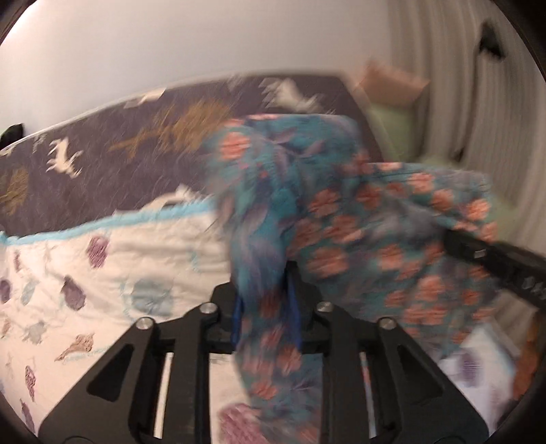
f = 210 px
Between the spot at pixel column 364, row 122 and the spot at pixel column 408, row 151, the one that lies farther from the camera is the spot at pixel column 408, row 151.
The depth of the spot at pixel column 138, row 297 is 39.6 cm.
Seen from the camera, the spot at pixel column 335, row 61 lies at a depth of 78.4 cm.
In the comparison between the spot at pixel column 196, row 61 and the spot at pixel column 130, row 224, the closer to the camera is the spot at pixel column 130, row 224.
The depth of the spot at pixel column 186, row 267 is 44.8 cm.
